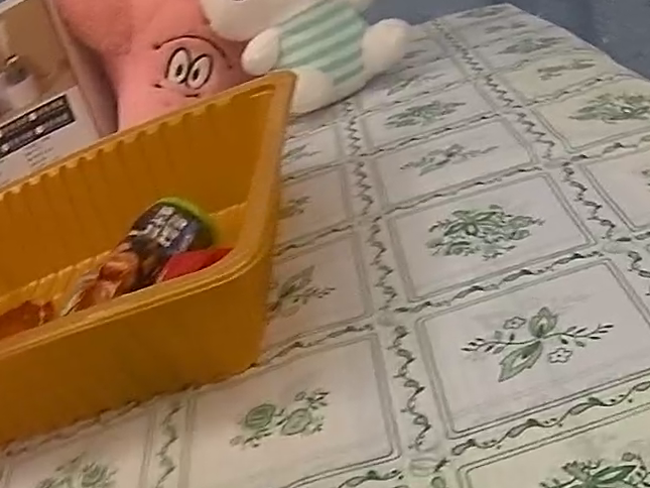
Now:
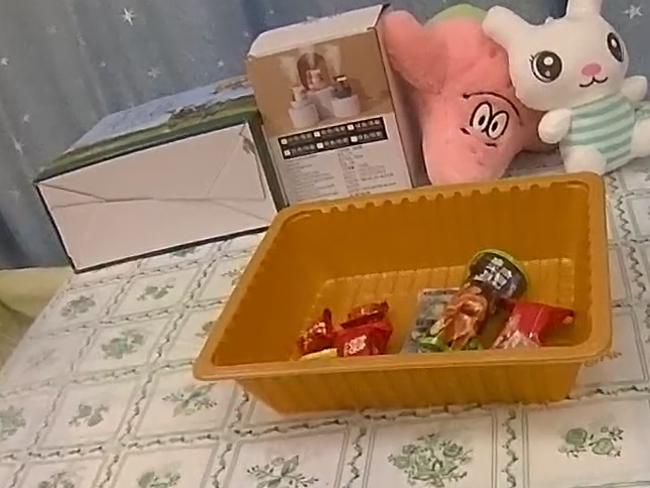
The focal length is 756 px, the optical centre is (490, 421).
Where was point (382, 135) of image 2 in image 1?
[69, 117]
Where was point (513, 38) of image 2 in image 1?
out of view
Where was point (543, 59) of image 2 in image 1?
out of view
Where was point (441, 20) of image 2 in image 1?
out of view
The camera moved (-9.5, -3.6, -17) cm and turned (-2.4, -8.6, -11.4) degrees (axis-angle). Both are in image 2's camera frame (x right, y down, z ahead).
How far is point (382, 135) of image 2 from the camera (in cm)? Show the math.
Same point in image 1: (69, 117)
Lens distortion: too large to triangulate
Depth ~ 68.8 cm
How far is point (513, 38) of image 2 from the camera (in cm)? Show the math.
Same point in image 1: out of view, so can't triangulate
Depth ~ 63.0 cm
